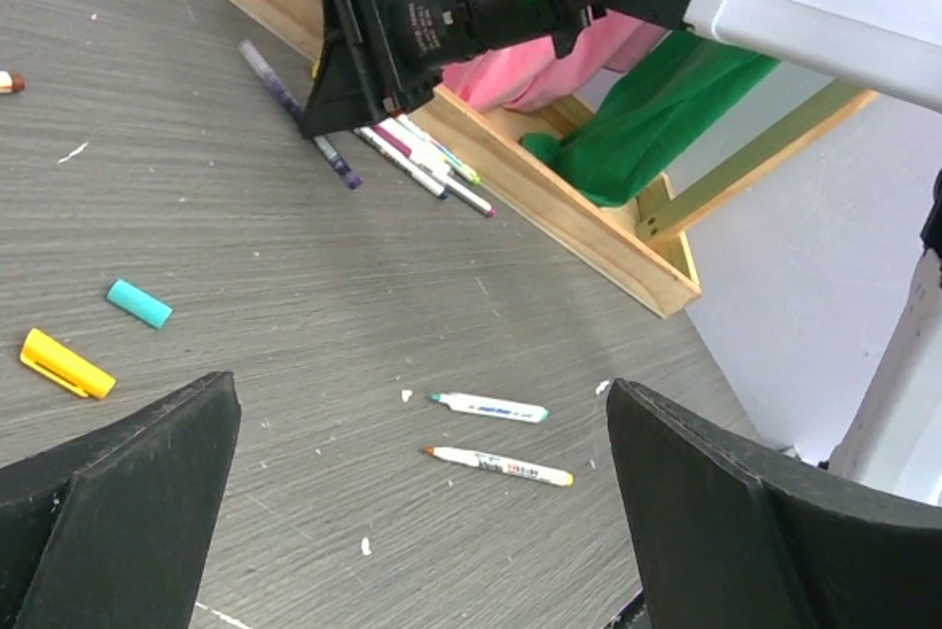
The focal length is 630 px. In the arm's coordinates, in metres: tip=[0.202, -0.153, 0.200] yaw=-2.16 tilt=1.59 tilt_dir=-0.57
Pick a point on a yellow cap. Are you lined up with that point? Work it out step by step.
Yellow cap: pixel (42, 354)
Spot straight below the gripper: (151, 587)
Offset right in the image ≈ -0.076 m
Offset up in the image ≈ 0.080 m
Image right, in the arm's axes = (cos(yaw), sin(yaw)) = (cos(-2.16), sin(-2.16)) = (-0.556, -0.831)
Image up, in the arm's axes = (-sin(yaw), cos(yaw)) = (0.831, -0.556)
Move = offset right × image right + offset up × image up = -0.076 × (-0.556, -0.831) + 0.080 × (0.831, -0.556) = (0.109, 0.019) m
Target = tip + move = (0.202, -0.153) + (0.109, 0.019) = (0.311, -0.134) m
Distance to move = √(0.109² + 0.019²) = 0.111 m
Lined up (within 0.02 m)? 0.111 ≥ 0.02, so no
